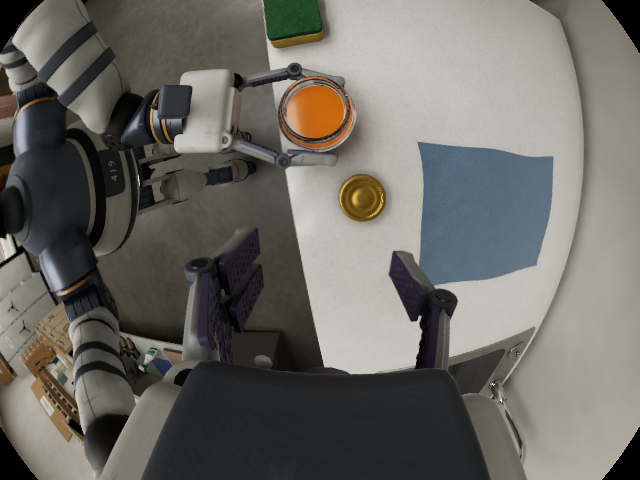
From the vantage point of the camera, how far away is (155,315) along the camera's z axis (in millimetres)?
1675

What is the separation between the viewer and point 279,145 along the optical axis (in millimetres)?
1094

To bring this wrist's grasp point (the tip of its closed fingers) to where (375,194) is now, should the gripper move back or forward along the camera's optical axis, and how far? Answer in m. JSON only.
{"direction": "forward", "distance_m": 0.134}

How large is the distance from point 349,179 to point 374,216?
0.056 m

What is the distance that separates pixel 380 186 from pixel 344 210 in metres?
0.054

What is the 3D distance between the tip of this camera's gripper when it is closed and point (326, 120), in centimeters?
14.4

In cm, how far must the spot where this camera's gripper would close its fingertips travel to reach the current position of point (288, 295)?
139.2

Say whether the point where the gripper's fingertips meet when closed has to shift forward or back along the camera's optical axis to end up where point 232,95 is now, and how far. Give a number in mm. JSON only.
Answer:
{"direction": "forward", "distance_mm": 32}

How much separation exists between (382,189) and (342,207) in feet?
0.179

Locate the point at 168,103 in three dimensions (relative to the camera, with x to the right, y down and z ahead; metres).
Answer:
(-0.103, -0.093, 0.107)

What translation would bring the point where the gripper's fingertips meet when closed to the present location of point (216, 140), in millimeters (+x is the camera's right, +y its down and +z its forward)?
(-97, -109, 42)

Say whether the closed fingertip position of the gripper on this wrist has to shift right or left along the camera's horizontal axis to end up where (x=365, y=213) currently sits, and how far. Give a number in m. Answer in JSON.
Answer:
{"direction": "right", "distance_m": 0.054}

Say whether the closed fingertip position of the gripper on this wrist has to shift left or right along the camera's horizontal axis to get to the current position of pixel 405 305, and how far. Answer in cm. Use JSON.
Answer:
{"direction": "right", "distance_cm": 4.2}

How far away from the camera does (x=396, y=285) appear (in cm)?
12.6

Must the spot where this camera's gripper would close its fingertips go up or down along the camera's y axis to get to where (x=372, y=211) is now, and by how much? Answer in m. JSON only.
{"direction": "up", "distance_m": 0.054}

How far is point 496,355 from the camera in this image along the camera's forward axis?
45.2cm

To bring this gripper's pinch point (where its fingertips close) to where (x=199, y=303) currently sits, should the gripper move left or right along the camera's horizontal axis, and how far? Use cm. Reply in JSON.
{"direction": "left", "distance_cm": 4.4}

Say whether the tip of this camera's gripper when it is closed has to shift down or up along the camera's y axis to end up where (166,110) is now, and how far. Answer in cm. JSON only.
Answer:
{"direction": "up", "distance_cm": 10.7}

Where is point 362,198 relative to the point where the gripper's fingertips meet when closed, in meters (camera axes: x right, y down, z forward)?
(0.049, -0.069, 0.136)

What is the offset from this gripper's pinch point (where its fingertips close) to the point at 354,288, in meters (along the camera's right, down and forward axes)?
(0.050, 0.056, 0.203)
